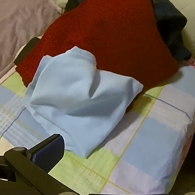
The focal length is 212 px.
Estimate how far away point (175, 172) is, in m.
0.545
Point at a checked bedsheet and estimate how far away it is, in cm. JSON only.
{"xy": [145, 138], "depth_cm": 55.9}
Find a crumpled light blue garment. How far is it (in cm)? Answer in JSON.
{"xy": [82, 98], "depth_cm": 47.0}
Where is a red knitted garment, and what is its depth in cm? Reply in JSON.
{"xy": [108, 29], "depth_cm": 57.7}
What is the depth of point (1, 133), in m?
0.553
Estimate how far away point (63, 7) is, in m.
0.914
